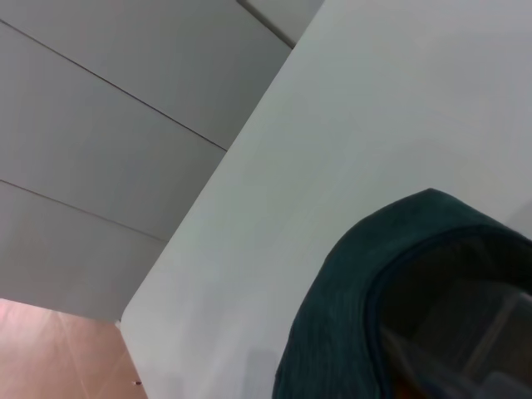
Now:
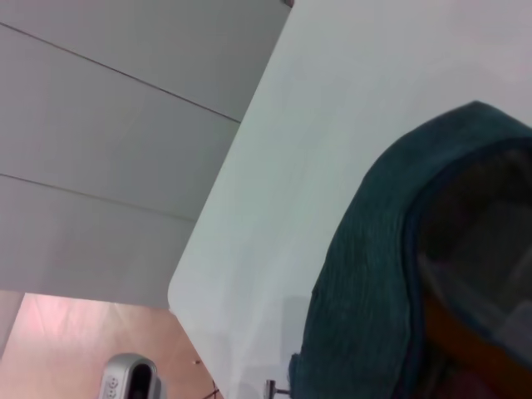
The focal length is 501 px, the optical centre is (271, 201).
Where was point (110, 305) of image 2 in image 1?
[53, 312]
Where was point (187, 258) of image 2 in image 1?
[150, 287]
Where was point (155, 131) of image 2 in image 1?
[132, 141]
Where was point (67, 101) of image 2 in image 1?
[45, 98]
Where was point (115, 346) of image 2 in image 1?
[52, 354]
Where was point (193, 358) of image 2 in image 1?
[134, 379]
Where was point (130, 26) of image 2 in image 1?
[124, 33]
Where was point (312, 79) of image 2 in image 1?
[310, 126]
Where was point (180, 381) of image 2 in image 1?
out of view
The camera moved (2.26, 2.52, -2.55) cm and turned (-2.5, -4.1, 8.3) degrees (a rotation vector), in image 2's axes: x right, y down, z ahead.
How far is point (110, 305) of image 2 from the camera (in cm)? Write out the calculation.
Same point in image 1: (53, 312)
Lens distortion: small
Without the rotation = (53, 312) rotated by (2.5, 4.1, -8.3) degrees = (112, 313)
Parallax in y = 313 - 305 = 8 px, too small to triangulate
Estimated depth ~ 263.0 cm
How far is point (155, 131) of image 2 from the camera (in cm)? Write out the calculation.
Same point in image 1: (132, 141)
Lens distortion: small
Without the rotation = (132, 141) rotated by (2.5, 4.1, -8.3) degrees = (161, 138)
Parallax in y = 138 - 131 = 7 px, too small to triangulate
Estimated depth ~ 149.6 cm
